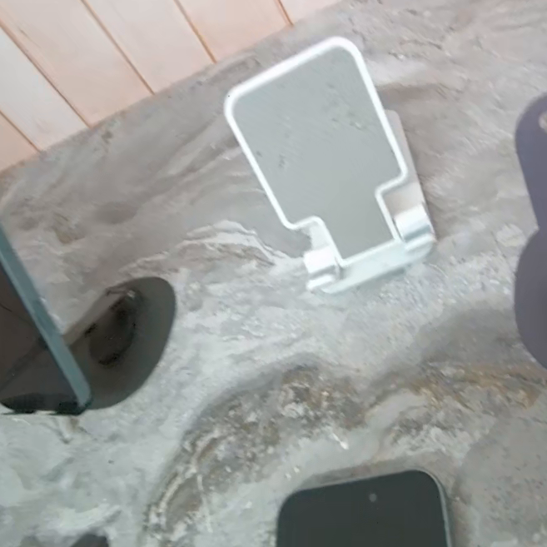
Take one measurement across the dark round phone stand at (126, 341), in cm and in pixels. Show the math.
Real size: about 5.3 cm
Edge pixels: (90, 308), (154, 368)
Size in the image = sqrt((154 - 90)^2 + (368 - 308)^2) = 88 px
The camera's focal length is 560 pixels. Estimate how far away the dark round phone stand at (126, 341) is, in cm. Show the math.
Depth = focal length * real size / size in the image = 560 * 5.3 / 88 = 33.7 cm
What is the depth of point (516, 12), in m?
0.355
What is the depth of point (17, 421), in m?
0.345
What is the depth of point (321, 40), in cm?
43.6
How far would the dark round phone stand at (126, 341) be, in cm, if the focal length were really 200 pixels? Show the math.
Depth = focal length * real size / size in the image = 200 * 5.3 / 88 = 12.0 cm
